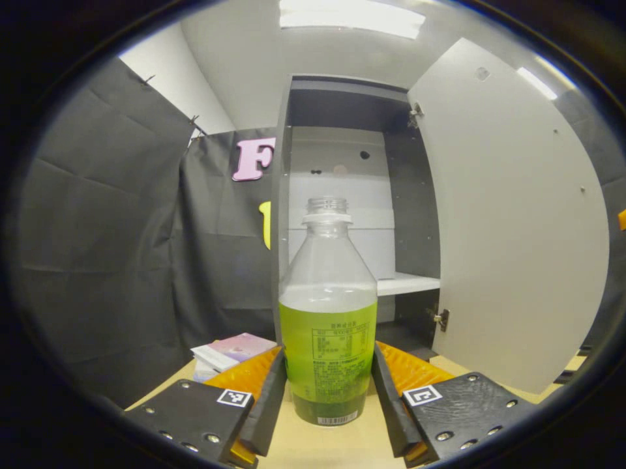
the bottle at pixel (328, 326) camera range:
10 cm
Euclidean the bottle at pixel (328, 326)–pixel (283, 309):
3 cm
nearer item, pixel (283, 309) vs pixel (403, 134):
Pixel (283, 309)
